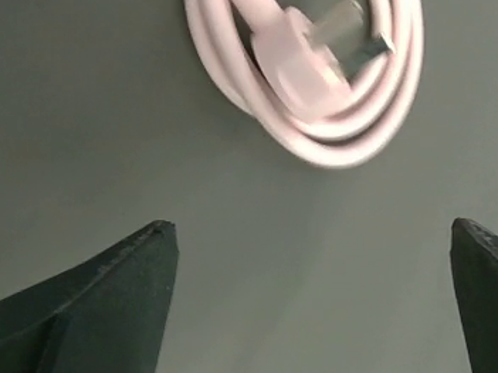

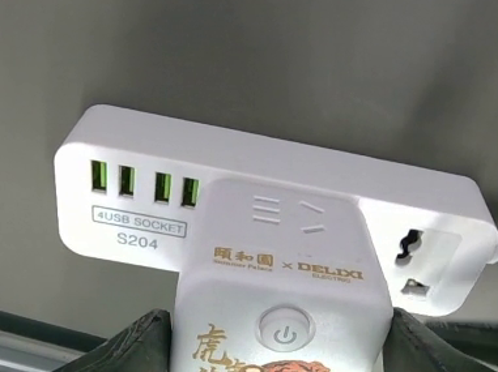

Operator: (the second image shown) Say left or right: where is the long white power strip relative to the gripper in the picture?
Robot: left
